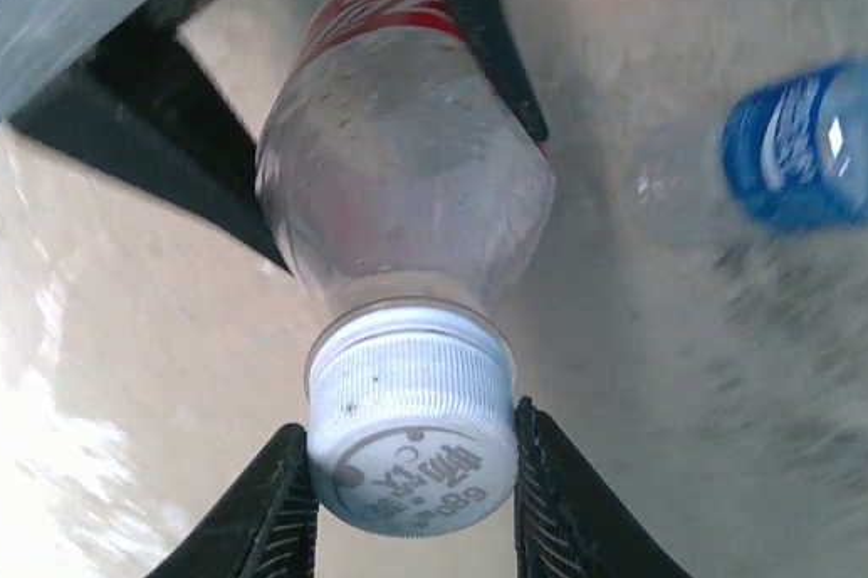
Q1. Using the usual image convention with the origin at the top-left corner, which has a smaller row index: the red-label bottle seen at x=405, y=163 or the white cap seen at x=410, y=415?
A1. the red-label bottle

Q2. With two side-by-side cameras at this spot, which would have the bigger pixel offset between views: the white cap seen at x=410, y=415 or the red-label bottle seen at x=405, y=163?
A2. the white cap

